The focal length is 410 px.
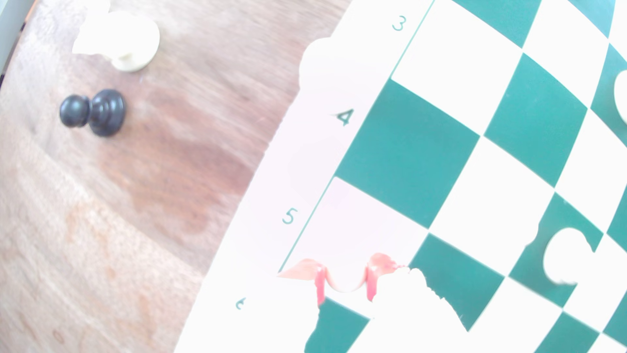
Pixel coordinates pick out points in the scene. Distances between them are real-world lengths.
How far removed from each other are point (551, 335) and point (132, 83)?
20.1 centimetres

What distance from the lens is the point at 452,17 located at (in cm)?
12.4

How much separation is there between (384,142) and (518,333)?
9.6 centimetres

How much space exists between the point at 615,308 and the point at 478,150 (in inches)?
4.48

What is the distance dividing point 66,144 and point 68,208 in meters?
0.028

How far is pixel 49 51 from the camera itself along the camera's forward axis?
13.1 cm

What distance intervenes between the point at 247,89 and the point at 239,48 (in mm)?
15

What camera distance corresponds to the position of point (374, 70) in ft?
0.417

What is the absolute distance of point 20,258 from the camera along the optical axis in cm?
14.5

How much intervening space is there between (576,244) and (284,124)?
0.116m

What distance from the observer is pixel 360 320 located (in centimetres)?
13.9

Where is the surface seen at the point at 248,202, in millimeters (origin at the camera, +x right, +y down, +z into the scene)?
(-28, 6, 135)

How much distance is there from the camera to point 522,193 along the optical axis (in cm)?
13.1

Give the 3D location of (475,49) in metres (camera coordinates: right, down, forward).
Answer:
(0.051, -0.047, 0.125)

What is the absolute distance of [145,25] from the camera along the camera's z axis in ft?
0.395

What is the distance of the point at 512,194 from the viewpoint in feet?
0.431

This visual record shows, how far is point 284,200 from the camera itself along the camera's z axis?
0.134m

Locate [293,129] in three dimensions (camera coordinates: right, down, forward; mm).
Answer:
(-12, -18, 131)
